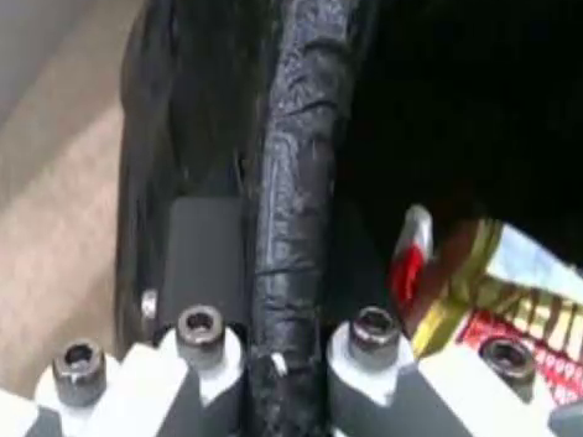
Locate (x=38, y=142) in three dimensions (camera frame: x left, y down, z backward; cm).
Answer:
(26.6, -5.9, -60.6)

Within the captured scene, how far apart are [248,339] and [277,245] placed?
0.013 m

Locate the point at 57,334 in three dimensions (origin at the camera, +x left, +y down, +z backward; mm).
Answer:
(189, 71, -473)

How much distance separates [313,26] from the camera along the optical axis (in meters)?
0.100

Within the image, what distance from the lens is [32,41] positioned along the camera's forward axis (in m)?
0.629

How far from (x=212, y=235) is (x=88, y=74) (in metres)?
0.640

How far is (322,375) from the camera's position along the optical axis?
96 mm

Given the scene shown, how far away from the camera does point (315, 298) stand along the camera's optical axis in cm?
9.6

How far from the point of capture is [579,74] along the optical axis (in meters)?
0.219

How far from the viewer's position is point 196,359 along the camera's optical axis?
0.307 feet

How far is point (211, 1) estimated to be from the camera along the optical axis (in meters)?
0.142

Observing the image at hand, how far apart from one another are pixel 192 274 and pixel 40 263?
455 mm

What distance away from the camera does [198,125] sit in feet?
0.482

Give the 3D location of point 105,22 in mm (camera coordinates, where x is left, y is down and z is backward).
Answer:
(247, -196, -774)

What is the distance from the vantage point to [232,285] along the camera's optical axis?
0.106 metres

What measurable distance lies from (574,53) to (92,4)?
0.703 meters
